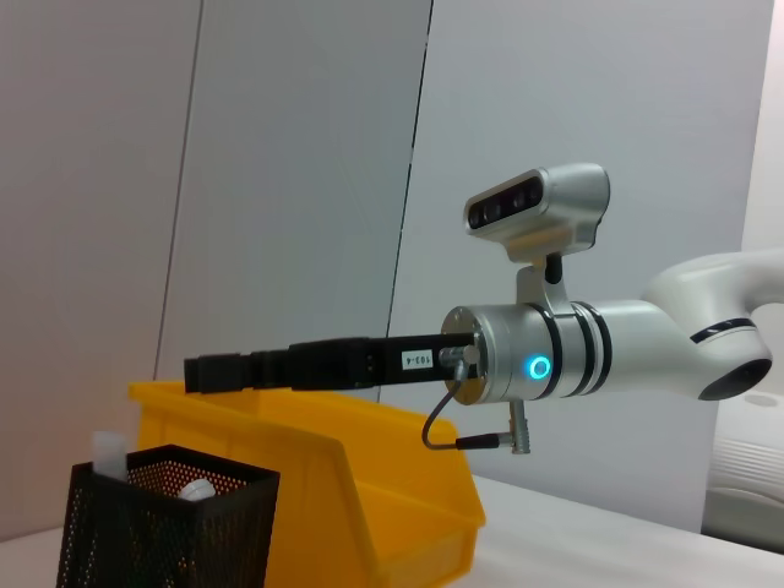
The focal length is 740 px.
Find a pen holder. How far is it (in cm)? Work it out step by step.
Pixel: (159, 528)
Edges: (65, 516), (273, 516)
Apparent span = 273 - 65 = 208 px
Real span: about 9.7 cm
Depth = focal length * real span / apparent span = 740 * 9.7 / 208 = 34.5 cm
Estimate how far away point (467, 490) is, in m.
0.52
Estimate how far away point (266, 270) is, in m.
0.74
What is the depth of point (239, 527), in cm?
35.3
